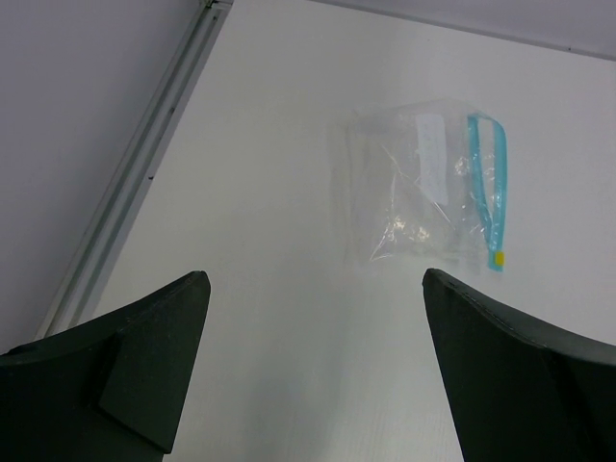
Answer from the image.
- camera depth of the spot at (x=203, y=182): 18.6 inches.
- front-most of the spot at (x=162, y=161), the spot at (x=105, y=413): The spot at (x=105, y=413).
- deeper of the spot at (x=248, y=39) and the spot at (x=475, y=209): The spot at (x=248, y=39).
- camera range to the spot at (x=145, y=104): 20.7 inches.
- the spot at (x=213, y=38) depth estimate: 22.7 inches.
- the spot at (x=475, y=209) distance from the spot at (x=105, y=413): 18.6 inches.
